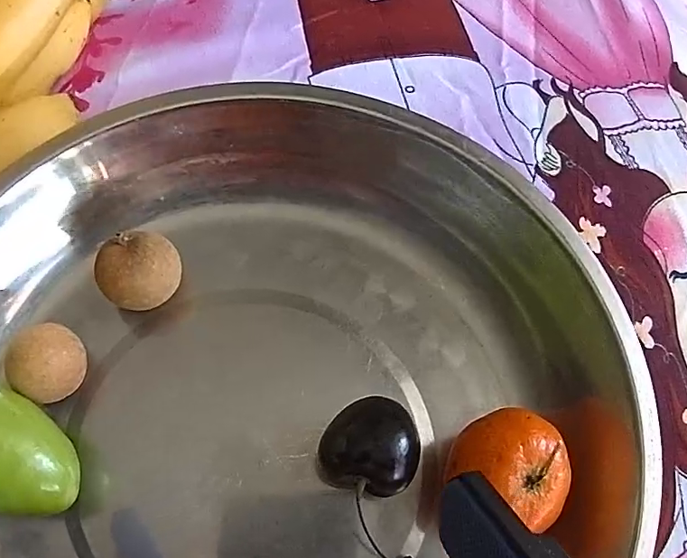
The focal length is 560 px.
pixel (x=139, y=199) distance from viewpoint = 182 mm
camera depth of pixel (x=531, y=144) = 216 mm
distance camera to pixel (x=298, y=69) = 231 mm
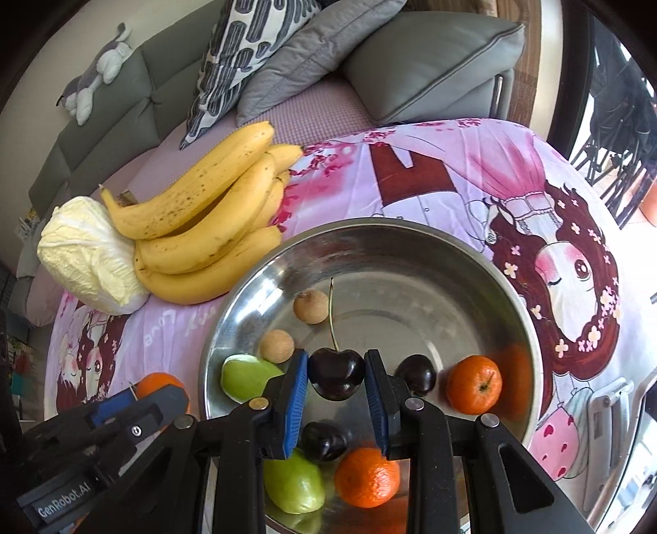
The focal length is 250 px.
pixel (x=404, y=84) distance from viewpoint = 259 mm
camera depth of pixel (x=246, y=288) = 189 mm
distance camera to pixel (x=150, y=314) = 242 mm
